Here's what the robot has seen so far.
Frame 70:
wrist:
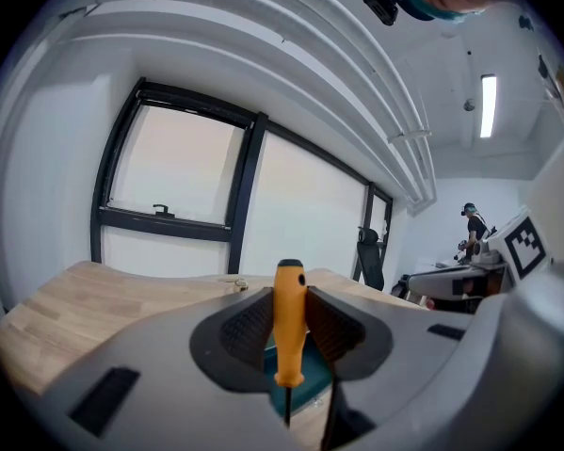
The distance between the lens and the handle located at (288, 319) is 9.2 cm.
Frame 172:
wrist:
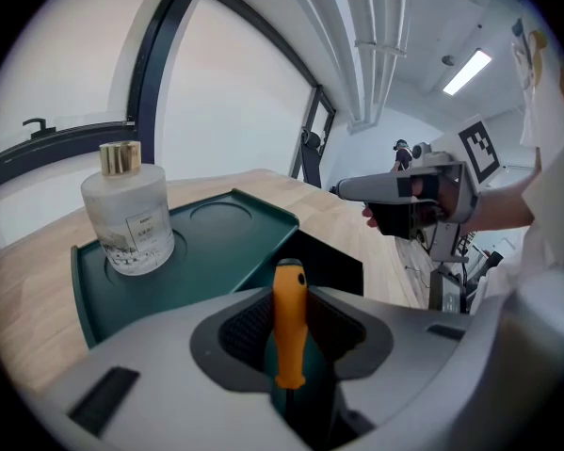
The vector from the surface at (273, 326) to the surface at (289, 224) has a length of 13.0 cm.
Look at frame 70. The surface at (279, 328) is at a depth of 9.3 cm.
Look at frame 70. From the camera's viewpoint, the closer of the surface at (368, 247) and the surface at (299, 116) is the surface at (299, 116).
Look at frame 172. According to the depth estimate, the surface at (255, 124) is 93.0 cm from the camera.
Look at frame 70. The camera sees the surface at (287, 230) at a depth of 113.0 cm.
